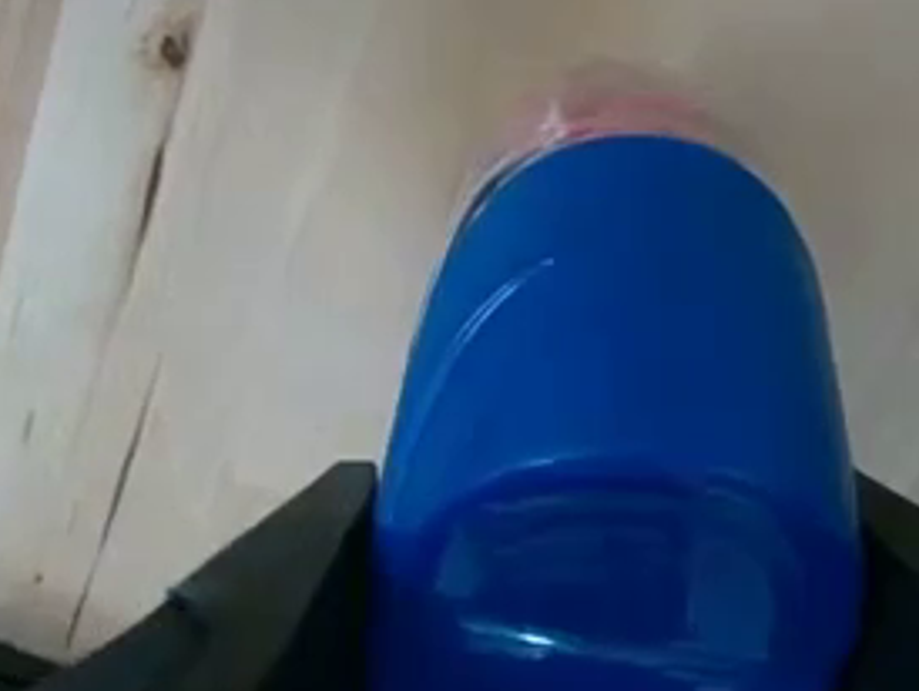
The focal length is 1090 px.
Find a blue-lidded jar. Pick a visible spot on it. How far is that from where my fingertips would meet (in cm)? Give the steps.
Where the fingertips would meet: at (607, 518), depth ≈ 11.0 cm
Blue-lidded jar: at (608, 568), depth ≈ 8.0 cm
Ahead = object depth - fingertip depth = 8.0 - 11.0 = -3.0 cm
Right of the fingertips ≈ -0.3 cm
Down from the fingertips ≈ -0.1 cm
Distance = √(ahead² + right² + down²) = √((-3.0)² + (-0.3)² + (-0.1)²) = 3.0 cm
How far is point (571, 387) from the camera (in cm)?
8.3
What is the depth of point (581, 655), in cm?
8.3
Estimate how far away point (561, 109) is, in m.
0.15
